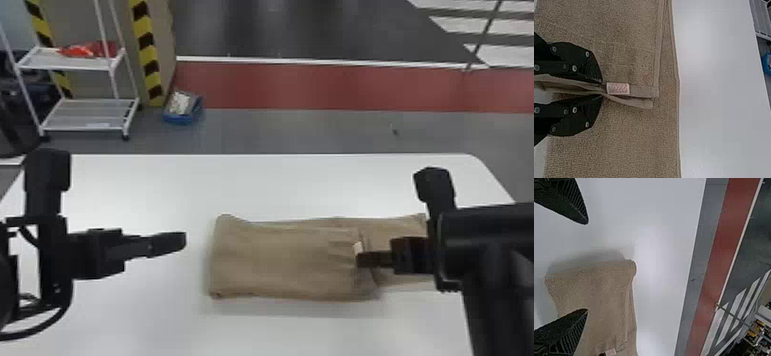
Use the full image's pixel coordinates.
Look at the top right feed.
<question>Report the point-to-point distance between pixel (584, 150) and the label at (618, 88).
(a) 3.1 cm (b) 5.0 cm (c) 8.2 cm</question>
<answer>(c)</answer>
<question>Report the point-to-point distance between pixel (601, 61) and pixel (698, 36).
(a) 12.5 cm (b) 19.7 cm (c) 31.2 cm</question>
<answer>(b)</answer>
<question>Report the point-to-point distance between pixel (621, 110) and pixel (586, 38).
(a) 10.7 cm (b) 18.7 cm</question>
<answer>(a)</answer>
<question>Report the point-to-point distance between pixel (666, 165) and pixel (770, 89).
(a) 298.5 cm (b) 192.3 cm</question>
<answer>(b)</answer>
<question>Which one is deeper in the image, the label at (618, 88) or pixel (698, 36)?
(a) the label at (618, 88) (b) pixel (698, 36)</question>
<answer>(b)</answer>
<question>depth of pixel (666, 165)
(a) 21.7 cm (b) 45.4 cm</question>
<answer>(a)</answer>
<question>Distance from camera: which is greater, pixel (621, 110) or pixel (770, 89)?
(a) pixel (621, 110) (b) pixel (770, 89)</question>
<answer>(b)</answer>
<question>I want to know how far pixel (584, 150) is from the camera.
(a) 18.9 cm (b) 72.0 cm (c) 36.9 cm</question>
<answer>(a)</answer>
